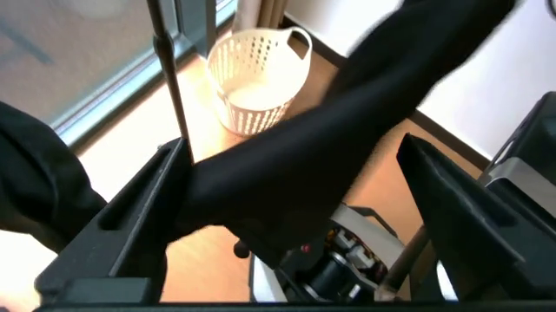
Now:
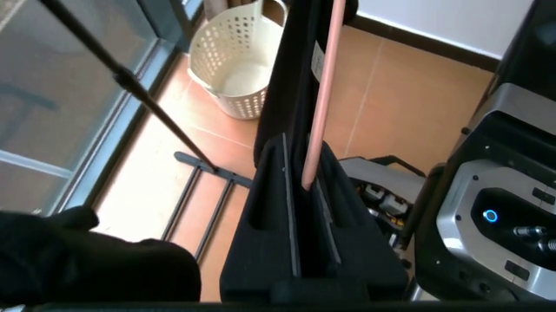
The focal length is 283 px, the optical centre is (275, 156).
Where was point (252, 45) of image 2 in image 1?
[266, 69]
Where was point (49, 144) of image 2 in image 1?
[32, 93]
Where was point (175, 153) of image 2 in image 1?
[158, 146]
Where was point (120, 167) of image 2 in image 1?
[95, 142]
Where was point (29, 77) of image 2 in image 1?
[42, 19]
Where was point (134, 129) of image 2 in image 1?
[123, 109]
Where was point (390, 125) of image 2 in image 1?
[372, 181]
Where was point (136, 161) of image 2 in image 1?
[115, 142]
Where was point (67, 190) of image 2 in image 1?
hidden
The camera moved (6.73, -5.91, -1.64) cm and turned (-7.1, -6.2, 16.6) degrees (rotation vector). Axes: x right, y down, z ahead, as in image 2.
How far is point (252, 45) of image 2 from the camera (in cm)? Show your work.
In image 1: (266, 69)
Lens distortion: small
With the camera's turn undone = (266, 69) rotated by (7.1, 6.2, -16.6) degrees = (266, 32)
Shift in x = 266 − 252 = 14 px
Pixels from centre = 266 − 275 = -9 px
Depth = (focal length × move right − pixels from centre × move ahead) ÷ shift = (283 × 6.73 − (-9) × (-1.64)) ÷ 14 = (1904.59 − 14.76) ÷ 14 = 1889.83 ÷ 14 = 135.0 cm
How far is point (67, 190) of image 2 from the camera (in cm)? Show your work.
In image 1: hidden, so can't triangulate
Estimated depth ≈ 120.5 cm
